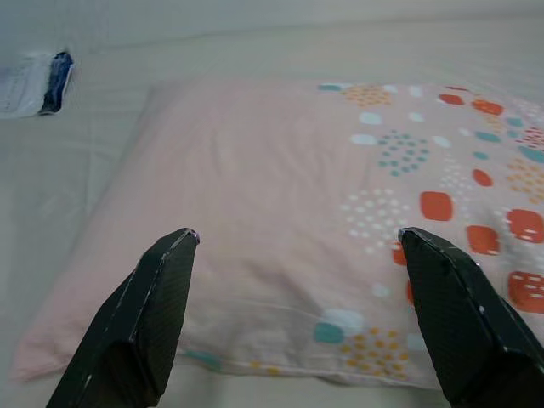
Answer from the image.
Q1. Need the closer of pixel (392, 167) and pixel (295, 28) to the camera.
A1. pixel (392, 167)

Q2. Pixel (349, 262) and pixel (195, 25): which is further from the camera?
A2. pixel (195, 25)

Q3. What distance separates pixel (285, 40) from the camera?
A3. roughly 81.2 centimeters

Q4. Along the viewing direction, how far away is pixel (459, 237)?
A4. roughly 29.3 centimeters

